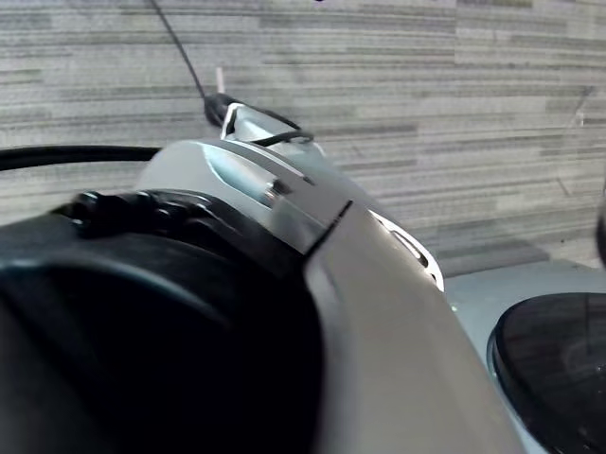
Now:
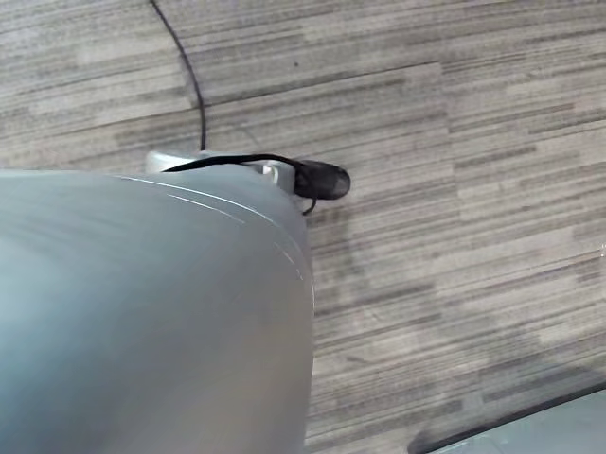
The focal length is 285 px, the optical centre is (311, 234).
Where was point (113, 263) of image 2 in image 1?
out of view
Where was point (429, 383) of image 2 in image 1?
hidden
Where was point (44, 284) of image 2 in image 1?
out of view
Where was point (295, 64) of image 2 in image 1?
out of view
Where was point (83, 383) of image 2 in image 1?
out of view
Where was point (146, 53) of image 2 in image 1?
out of view
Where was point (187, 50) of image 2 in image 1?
out of view
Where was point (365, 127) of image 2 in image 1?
out of view
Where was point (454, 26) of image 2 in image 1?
out of view
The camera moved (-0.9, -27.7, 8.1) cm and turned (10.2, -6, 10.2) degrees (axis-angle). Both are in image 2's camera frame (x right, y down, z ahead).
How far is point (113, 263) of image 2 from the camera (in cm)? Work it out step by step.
Same point in image 1: out of view, so can't triangulate
Depth ≈ 6.5 cm
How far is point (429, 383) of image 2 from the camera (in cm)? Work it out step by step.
Same point in image 1: hidden, so can't triangulate
Depth ≈ 66.3 cm
